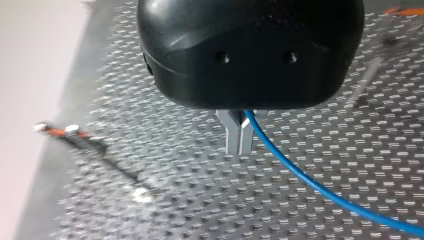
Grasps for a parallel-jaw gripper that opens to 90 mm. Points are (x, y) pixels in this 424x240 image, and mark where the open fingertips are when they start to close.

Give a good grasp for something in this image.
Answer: [[361, 54], [390, 67]]

